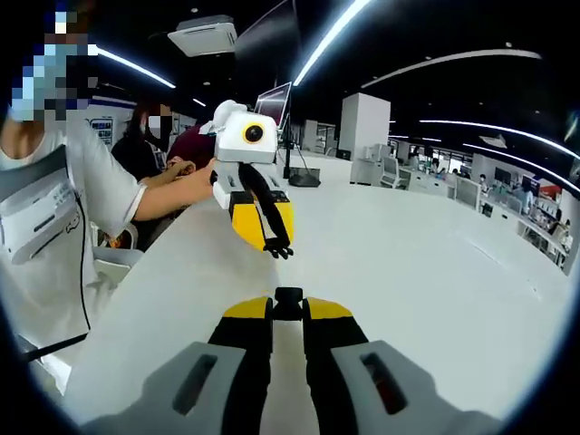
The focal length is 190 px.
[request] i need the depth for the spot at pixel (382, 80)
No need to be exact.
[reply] 3.0 m
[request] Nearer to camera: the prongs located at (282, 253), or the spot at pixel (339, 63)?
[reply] the prongs located at (282, 253)
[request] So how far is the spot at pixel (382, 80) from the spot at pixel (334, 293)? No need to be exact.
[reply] 4.7 m
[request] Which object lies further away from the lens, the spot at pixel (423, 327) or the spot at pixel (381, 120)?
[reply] the spot at pixel (381, 120)
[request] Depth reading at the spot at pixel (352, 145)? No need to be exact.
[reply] 4.5 m
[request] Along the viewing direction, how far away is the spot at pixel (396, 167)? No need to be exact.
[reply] 2.9 m
